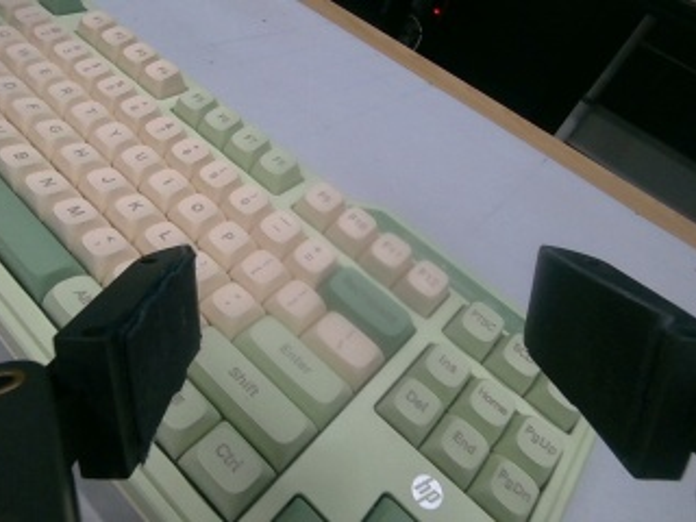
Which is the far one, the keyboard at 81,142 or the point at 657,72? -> the point at 657,72
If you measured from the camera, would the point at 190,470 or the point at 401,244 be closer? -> the point at 190,470
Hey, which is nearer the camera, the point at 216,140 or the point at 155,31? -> the point at 216,140
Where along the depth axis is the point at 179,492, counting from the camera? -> roughly 12.7 centimeters
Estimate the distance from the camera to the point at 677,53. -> roughly 132.7 centimeters
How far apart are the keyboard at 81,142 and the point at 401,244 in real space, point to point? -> roughly 14.2 centimeters
